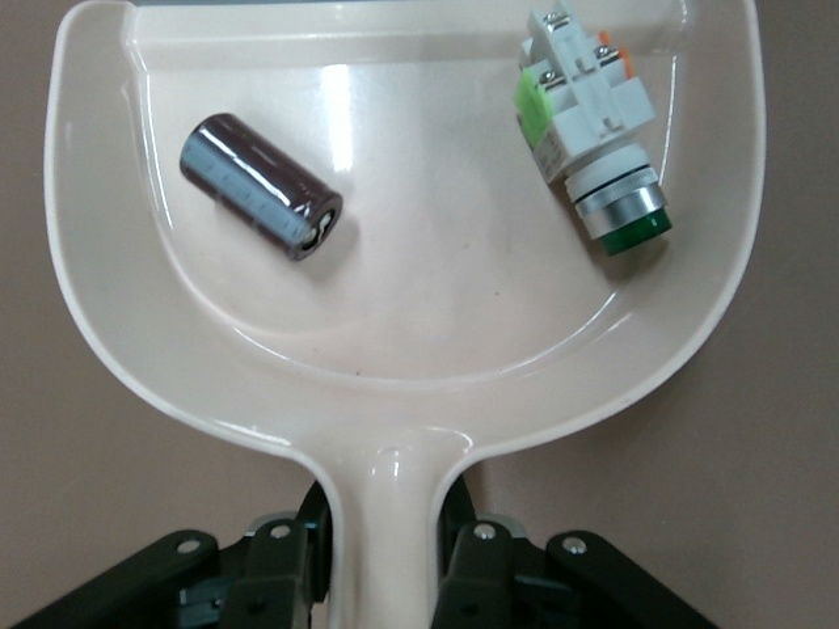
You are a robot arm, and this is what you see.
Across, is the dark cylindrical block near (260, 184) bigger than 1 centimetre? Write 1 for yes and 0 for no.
1
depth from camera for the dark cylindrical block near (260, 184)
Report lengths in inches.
7.5 inches
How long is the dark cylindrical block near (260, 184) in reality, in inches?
2.5 inches
